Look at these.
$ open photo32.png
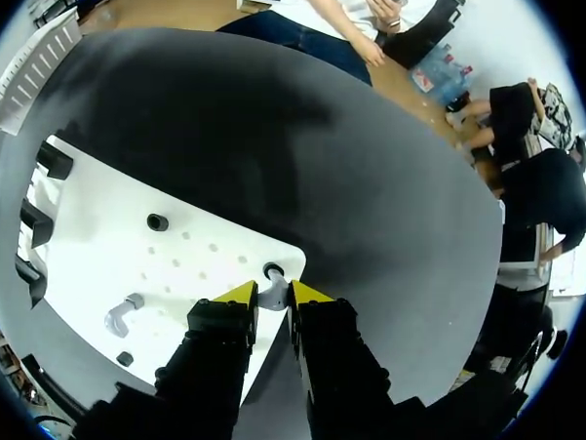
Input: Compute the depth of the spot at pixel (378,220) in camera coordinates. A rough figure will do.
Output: It's about 161 millimetres away.
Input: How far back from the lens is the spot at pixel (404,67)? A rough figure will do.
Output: It's roughly 1247 millimetres from the lens.
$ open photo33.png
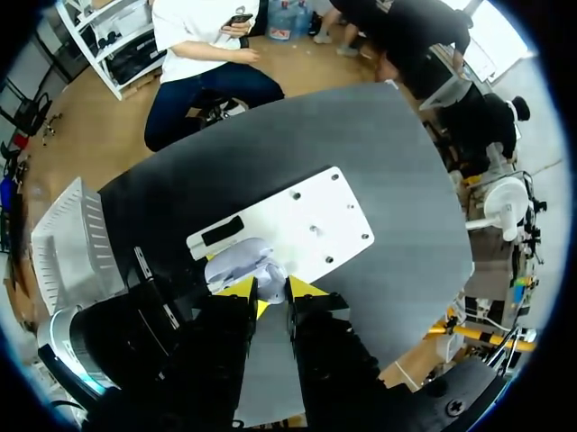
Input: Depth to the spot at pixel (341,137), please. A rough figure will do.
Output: 359 millimetres.
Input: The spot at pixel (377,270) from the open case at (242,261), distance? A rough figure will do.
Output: It comes to 310 millimetres.
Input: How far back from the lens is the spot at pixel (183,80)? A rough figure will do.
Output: It's 628 millimetres away.
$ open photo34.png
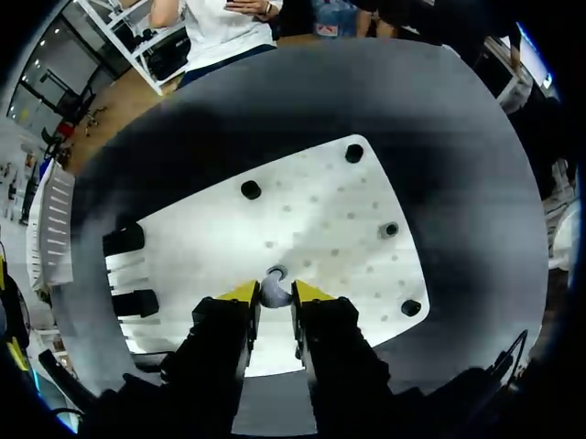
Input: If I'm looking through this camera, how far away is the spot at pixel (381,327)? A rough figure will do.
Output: 107 millimetres from the camera.
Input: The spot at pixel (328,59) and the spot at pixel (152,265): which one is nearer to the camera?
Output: The nearer one is the spot at pixel (152,265).
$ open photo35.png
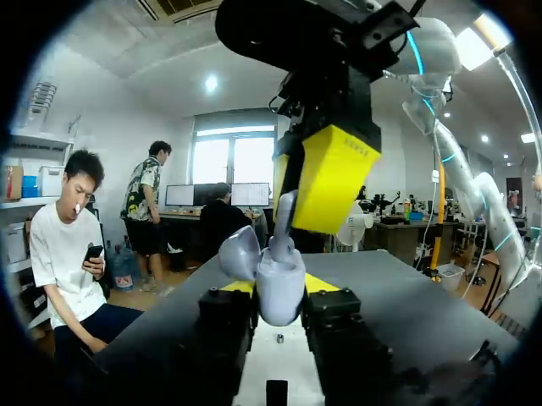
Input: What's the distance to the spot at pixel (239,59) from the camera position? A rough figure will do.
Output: 1579 millimetres from the camera.
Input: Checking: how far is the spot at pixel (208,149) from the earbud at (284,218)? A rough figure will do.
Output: I get 3464 millimetres.
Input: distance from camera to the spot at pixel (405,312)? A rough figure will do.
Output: About 237 millimetres.
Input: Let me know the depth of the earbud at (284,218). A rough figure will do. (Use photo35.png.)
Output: Close to 72 millimetres.
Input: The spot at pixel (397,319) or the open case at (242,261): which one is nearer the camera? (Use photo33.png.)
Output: Should be the open case at (242,261).
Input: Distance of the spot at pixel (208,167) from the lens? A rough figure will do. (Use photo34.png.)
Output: The depth is 163 millimetres.
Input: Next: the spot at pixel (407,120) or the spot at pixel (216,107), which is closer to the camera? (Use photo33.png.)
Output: the spot at pixel (407,120)
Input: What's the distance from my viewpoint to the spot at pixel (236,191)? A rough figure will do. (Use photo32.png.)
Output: It's about 137 millimetres away.
